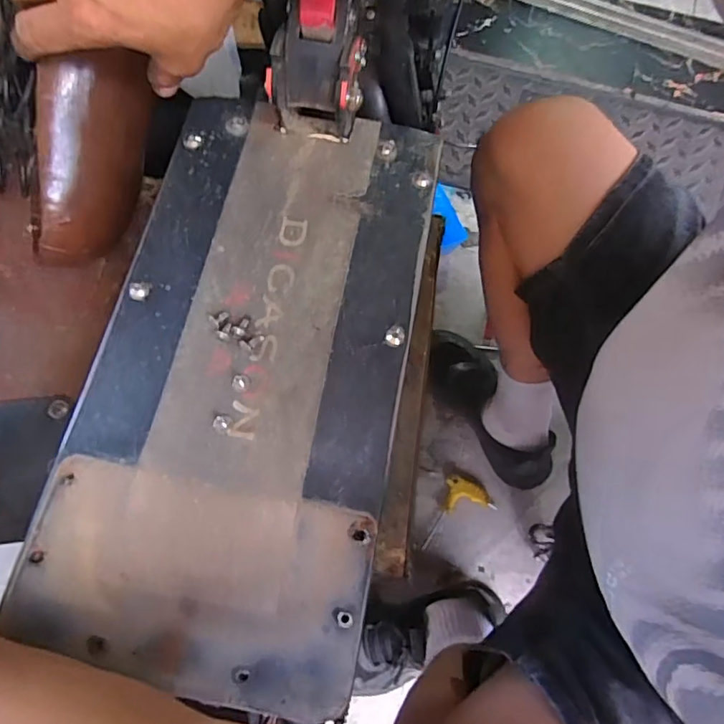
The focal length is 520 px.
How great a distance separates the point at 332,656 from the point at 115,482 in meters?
0.177

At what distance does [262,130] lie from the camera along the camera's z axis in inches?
17.25

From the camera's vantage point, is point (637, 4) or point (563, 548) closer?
point (563, 548)

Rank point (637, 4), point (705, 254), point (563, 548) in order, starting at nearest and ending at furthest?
point (705, 254)
point (563, 548)
point (637, 4)

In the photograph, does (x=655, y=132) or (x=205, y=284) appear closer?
(x=205, y=284)

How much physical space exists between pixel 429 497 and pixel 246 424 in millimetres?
504

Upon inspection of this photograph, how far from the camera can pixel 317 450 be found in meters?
0.351

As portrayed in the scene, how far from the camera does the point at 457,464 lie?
81.8 centimetres

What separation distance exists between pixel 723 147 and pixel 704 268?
913mm

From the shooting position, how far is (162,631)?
31.4 cm

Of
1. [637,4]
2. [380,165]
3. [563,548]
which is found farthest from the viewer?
[637,4]

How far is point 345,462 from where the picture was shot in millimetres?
351

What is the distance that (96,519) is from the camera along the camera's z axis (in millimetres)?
333

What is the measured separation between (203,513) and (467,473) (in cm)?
54.6

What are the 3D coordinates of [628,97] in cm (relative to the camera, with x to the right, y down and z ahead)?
(52.0, -51.6, 100.8)

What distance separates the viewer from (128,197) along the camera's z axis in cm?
44.6

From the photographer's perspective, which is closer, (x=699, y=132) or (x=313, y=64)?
(x=313, y=64)

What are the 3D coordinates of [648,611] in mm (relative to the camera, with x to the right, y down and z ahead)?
(154, 134, 278)

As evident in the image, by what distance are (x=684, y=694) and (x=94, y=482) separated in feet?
1.111

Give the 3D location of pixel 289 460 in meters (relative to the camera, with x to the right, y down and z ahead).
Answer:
(-0.049, 0.066, 0.347)

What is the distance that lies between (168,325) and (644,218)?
0.407 m

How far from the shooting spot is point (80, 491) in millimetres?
339

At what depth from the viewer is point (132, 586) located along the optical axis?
1.054 ft
